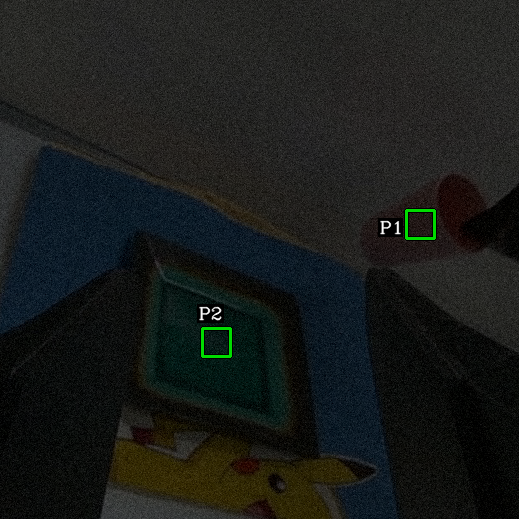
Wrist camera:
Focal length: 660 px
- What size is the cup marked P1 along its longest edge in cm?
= 13.8
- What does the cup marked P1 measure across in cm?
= 7.5
